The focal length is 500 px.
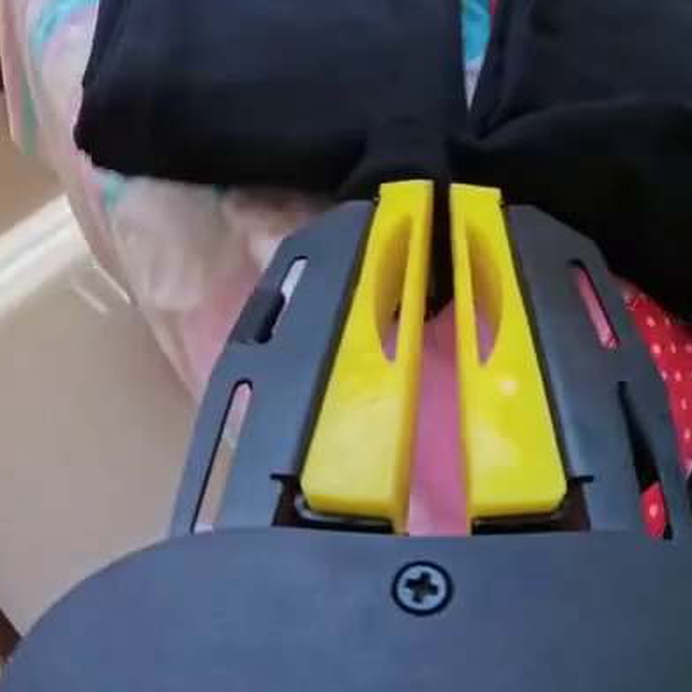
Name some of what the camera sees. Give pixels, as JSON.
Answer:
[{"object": "black long sleeve", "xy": [668, 129]}, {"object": "neatly folded black garment", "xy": [281, 27]}]

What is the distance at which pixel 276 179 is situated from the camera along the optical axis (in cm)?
35.2

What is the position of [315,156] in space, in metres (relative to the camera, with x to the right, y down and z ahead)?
(-0.025, -0.132, 0.338)

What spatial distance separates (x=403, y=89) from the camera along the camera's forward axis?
1.147 ft

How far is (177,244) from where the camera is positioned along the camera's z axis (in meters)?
0.386

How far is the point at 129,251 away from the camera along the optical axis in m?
0.406

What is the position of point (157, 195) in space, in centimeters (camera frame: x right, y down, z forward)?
(-15.6, -11.3, 38.2)

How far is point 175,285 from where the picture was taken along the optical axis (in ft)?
1.312

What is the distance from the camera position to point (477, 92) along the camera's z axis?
0.349 meters

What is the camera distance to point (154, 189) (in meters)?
0.382

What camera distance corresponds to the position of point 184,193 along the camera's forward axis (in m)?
0.379
